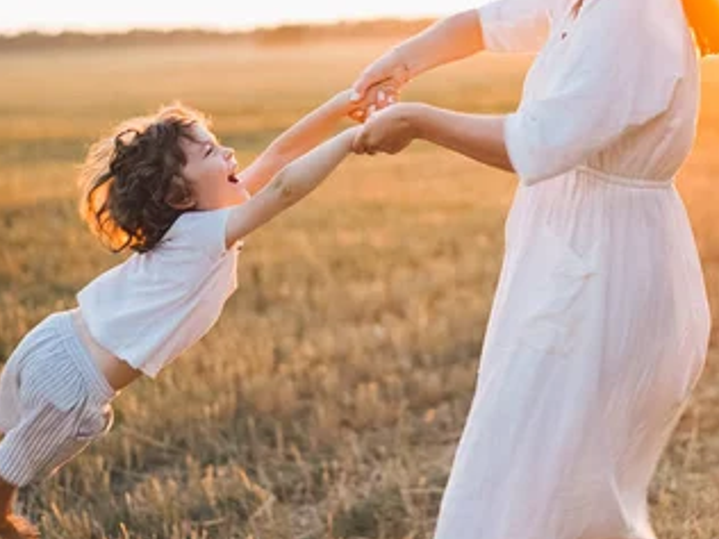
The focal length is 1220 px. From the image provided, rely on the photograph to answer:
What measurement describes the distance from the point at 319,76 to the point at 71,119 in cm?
3177

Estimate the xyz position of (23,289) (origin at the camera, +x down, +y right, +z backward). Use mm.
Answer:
(157, -2678, -10031)

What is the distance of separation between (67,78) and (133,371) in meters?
61.5

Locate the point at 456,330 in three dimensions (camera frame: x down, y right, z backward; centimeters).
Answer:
(42, 67, -848)

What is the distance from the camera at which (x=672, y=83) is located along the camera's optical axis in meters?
2.69

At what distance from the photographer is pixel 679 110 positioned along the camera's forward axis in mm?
2812

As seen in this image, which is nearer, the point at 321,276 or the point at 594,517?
the point at 594,517

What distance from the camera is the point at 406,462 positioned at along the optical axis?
6.17 meters

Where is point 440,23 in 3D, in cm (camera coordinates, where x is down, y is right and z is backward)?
(-76, 25, -376)

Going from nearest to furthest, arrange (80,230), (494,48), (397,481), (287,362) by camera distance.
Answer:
1. (494,48)
2. (397,481)
3. (287,362)
4. (80,230)

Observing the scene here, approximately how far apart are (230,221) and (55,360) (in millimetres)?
713

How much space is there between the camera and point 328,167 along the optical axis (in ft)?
11.1

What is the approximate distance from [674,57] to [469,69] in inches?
2832

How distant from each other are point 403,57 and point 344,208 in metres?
11.7

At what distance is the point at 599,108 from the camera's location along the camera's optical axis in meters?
2.63

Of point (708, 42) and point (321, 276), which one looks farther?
point (321, 276)

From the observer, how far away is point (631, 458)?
310 centimetres

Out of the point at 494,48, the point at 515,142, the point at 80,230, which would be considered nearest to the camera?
the point at 515,142

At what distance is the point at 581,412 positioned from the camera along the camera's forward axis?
2.89m

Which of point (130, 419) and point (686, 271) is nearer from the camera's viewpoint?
point (686, 271)

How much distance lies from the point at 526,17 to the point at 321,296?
627 centimetres

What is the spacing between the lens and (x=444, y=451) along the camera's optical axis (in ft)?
20.8

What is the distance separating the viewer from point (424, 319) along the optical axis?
8.57 metres
